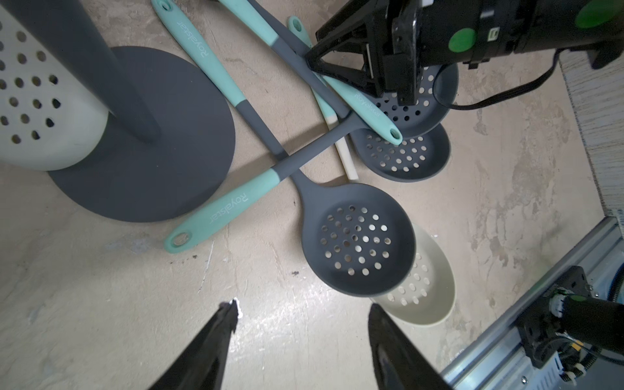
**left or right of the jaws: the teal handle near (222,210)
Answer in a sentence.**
To bring the tool in line with the teal handle near (222,210), nudge it left.

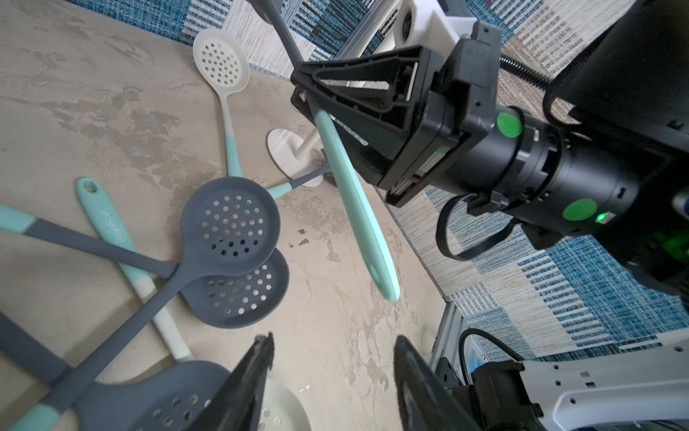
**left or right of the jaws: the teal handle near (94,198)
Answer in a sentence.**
To bring the tool in line with the teal handle near (94,198), nudge it left.

